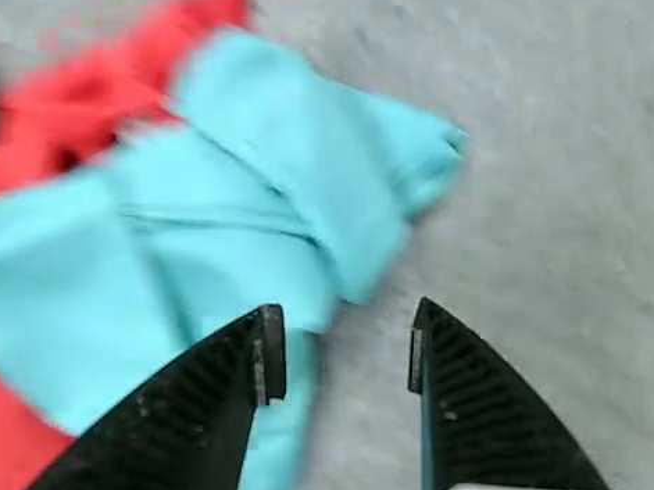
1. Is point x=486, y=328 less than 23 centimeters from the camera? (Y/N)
N.
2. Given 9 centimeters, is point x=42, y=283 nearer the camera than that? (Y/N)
N.
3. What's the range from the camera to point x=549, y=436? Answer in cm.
9.3 centimeters.
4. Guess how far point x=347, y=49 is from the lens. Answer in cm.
29.3 centimeters.
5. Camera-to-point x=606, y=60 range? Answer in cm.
31.0 centimeters.
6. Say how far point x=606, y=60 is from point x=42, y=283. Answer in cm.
27.2 centimeters.
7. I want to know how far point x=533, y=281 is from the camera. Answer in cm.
29.9 centimeters.
